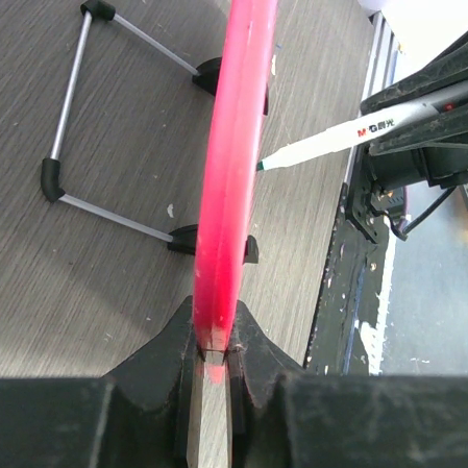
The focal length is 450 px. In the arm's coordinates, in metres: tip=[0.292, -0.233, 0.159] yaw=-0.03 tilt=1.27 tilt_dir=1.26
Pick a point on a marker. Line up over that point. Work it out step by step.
Marker: pixel (368, 127)
Where the gripper would land: (39, 339)
Error right in the picture ≈ 0.051 m
Error up in the picture ≈ 0.073 m
Picture right, in the arm's axes = (cos(yaw), sin(yaw)) = (cos(-0.03), sin(-0.03)) = (1.000, -0.030)
Picture up, in the arm's axes = (-sin(yaw), cos(yaw)) = (0.030, 1.000)
Move = error right × picture right + error up × picture up = 0.051 × (1.000, -0.030) + 0.073 × (0.030, 1.000) = (0.053, 0.071) m
Target = tip + move = (0.292, -0.233) + (0.053, 0.071) = (0.345, -0.162) m
Distance to move = √(0.053² + 0.071²) = 0.089 m
Lined up before the move (within 0.02 m)? 0.089 ≥ 0.02, so no
